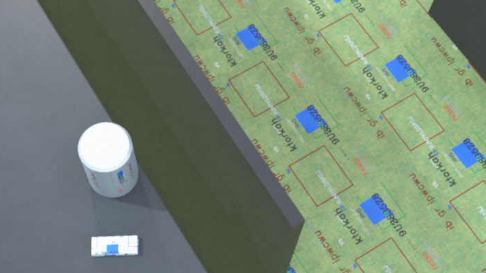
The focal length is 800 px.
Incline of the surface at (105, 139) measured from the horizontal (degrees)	0
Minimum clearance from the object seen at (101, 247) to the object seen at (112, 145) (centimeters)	6.1
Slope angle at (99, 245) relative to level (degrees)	0
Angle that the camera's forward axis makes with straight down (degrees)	24
